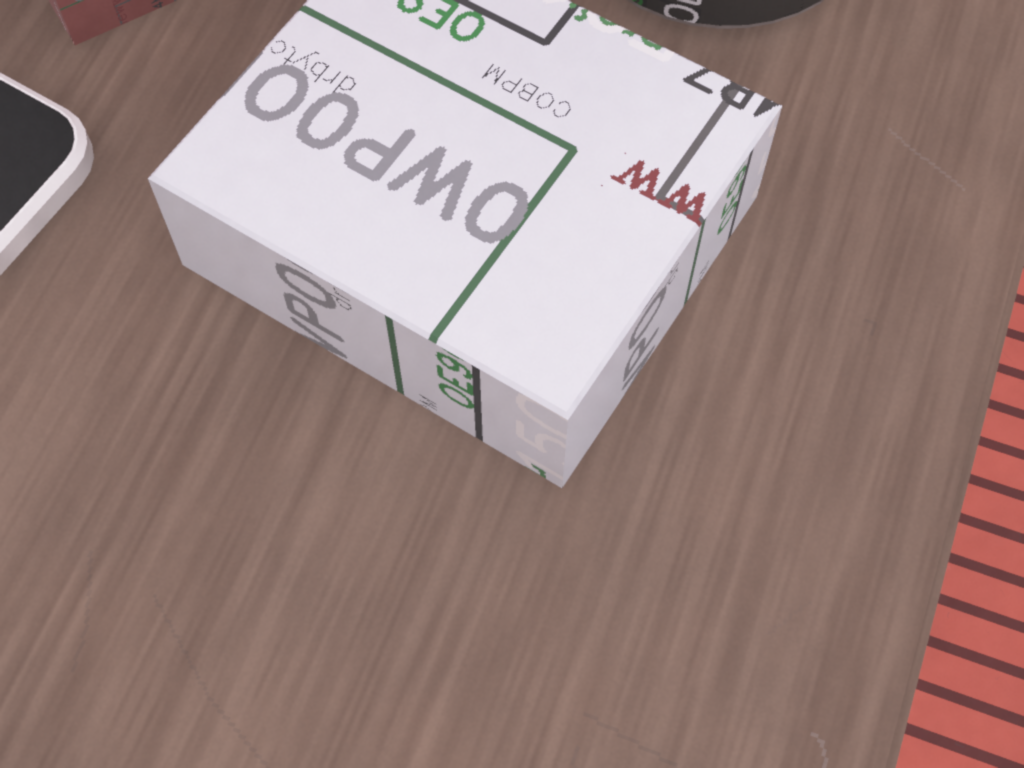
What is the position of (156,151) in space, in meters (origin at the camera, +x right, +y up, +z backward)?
(-0.072, 0.047, -0.290)

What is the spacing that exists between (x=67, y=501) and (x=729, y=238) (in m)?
0.135

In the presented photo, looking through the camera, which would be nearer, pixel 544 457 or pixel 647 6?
pixel 544 457

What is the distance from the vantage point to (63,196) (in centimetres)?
28.1

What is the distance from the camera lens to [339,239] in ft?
0.800

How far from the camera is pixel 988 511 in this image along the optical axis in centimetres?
100.3

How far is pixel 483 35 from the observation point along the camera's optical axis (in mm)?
263

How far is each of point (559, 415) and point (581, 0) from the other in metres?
0.117

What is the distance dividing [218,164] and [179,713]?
0.311 ft

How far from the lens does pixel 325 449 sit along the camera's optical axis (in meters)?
0.261

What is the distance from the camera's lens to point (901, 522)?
255 mm

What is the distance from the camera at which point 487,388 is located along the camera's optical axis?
0.783 ft

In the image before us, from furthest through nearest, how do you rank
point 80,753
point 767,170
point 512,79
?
point 767,170, point 512,79, point 80,753

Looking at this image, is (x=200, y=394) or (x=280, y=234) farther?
(x=200, y=394)

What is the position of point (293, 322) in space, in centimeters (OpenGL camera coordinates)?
(-4.1, 1.2, -26.7)

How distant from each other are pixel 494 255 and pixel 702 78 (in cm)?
5.3

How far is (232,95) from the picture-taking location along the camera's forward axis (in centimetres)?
25.7
